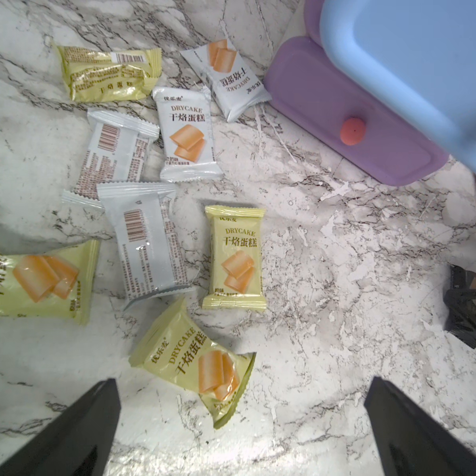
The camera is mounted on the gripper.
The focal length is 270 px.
Prompt: The flatter yellow-green packet near (176, 352), left or right of the fingertips, and how much in metres? Round it. Just the number. Use signs: + is right.
Response: -0.04

